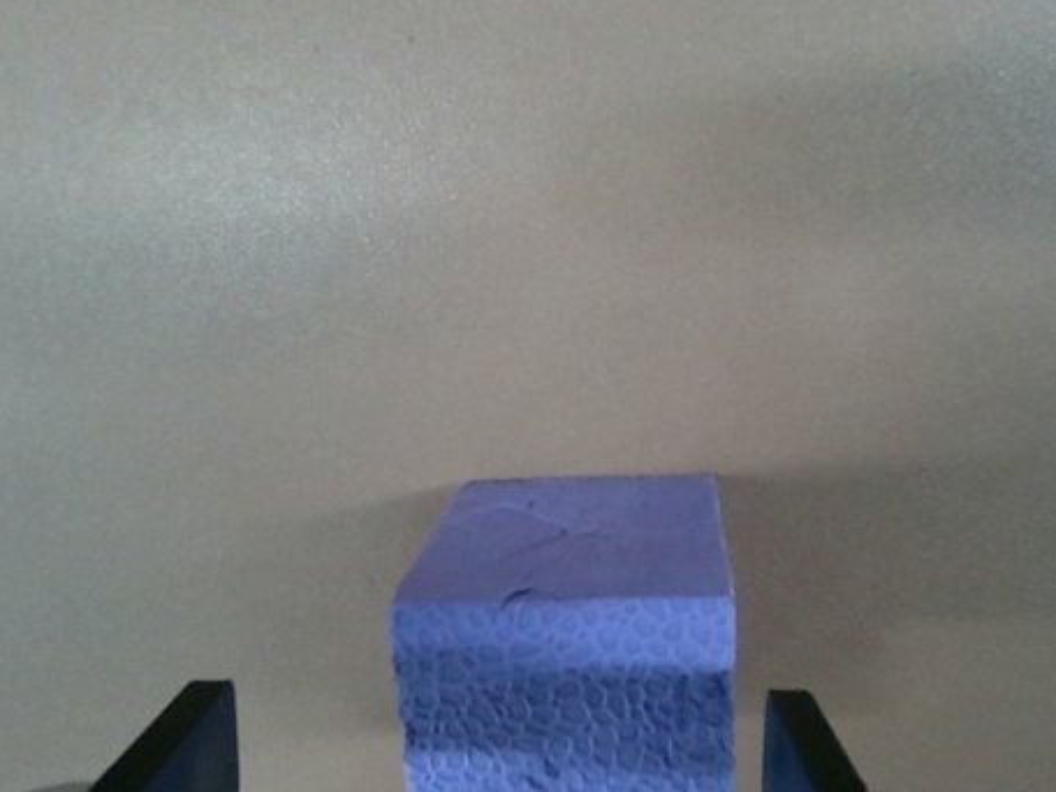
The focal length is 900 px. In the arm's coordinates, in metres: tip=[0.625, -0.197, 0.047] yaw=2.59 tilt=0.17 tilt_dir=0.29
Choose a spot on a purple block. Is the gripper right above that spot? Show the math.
Purple block: pixel (563, 610)
Going straight down, the gripper lands at: (502, 733)
Gap right in the image ≈ 0.013 m
Gap up in the image ≈ 0.030 m
Image right, in the arm's axes = (cos(yaw), sin(yaw)) = (cos(2.59), sin(2.59)) = (-0.852, 0.524)
Image up, in the arm's axes = (-sin(yaw), cos(yaw)) = (-0.524, -0.852)
Move = gap right × image right + gap up × image up = 0.013 × (-0.852, 0.524) + 0.030 × (-0.524, -0.852) = (-0.027, -0.019) m
New position = tip + move = (0.625, -0.197) + (-0.027, -0.019) = (0.598, -0.216) m
Distance to move = √((-0.027)² + (-0.019)²) = 0.033 m
Lined up (within 0.02 m)? 0.033 ≥ 0.02, so no
